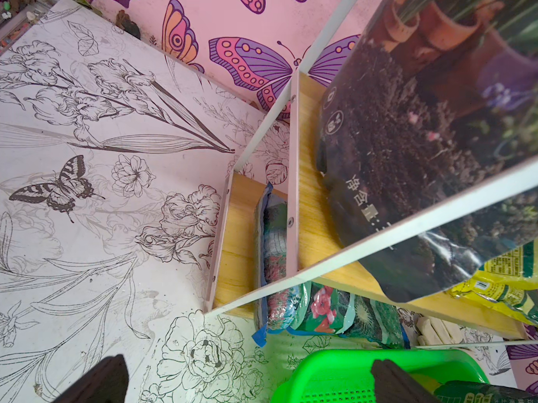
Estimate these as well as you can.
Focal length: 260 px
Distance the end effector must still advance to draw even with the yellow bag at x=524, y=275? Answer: About 10.1 cm along the axis.
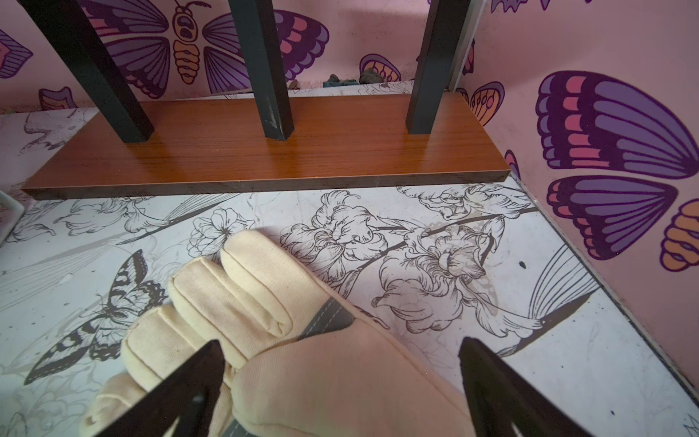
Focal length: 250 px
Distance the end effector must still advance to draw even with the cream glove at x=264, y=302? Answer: About 6.0 cm along the axis.
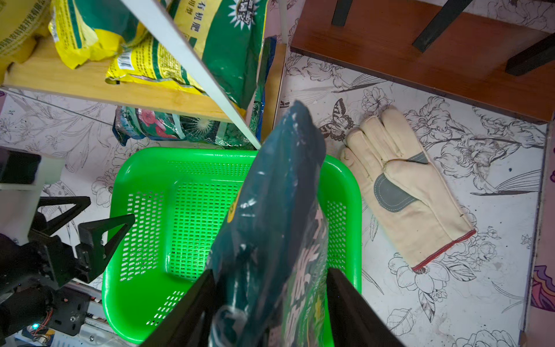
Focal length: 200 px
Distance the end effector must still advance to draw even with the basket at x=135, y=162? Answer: About 21.6 cm along the axis.
